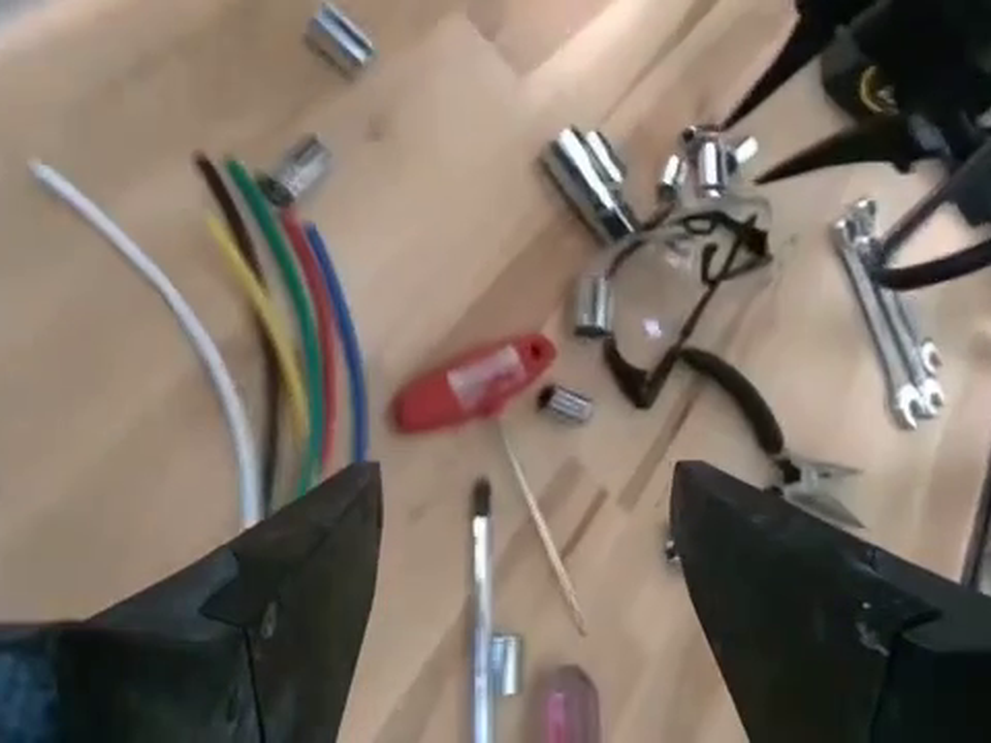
Jaw opening for the red handle? Reply in plain English.
About 2.7 centimetres.
